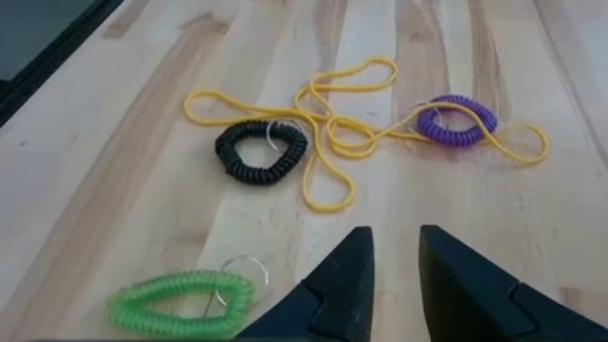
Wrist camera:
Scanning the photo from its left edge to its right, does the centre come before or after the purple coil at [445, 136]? before
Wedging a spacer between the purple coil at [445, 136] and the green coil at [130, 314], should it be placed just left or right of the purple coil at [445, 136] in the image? left
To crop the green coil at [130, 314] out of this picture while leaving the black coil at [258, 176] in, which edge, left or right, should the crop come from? left
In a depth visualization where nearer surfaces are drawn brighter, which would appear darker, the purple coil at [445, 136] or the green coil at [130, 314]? the purple coil
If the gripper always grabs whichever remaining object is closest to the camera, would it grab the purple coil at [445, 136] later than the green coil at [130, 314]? yes
